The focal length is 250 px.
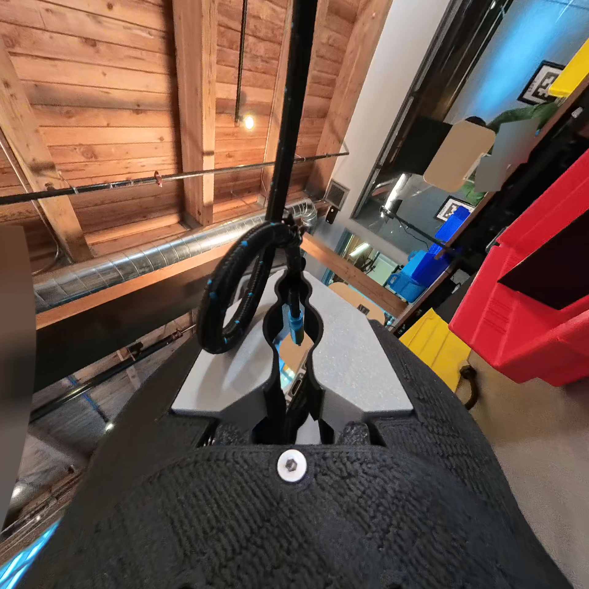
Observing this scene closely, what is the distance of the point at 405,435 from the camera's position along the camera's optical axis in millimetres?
59

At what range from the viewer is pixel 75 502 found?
49 millimetres

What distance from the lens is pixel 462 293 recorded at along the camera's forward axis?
0.67 meters

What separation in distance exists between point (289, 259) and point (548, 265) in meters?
0.35

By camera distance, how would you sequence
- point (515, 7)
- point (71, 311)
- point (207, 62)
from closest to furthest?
1. point (207, 62)
2. point (71, 311)
3. point (515, 7)

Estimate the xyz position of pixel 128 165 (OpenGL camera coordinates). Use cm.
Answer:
(-153.7, 120.1, -229.4)

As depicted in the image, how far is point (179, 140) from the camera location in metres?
2.49

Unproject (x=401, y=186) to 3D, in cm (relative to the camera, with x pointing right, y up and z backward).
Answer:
(73.2, 73.5, -168.8)

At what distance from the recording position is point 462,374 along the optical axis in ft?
1.37

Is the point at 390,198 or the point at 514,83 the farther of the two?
the point at 514,83

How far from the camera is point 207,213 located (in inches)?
112.04

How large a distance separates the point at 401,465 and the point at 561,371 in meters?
0.28

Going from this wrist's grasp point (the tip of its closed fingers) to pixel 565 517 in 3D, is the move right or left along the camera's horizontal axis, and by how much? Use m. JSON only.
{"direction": "right", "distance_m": 0.175}

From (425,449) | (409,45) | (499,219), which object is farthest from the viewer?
(409,45)

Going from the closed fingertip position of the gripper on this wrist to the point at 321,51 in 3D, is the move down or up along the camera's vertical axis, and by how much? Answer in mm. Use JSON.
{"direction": "up", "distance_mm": 2984}

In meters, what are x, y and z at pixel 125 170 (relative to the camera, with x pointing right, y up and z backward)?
(-1.576, 1.156, -2.303)

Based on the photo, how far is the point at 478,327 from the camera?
276 mm

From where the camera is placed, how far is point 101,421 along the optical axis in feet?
14.52

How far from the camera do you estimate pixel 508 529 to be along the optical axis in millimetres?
45

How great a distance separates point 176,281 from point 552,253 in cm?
293.8

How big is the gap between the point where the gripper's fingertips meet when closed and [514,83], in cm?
408.2

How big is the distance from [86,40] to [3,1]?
1.223ft

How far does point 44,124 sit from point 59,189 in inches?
23.30

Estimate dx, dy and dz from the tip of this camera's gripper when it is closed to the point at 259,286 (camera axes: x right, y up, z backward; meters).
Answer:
(-0.013, -0.010, 0.056)

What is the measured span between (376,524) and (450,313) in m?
0.80

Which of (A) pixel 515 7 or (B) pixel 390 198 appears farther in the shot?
(A) pixel 515 7

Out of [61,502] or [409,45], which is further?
[61,502]
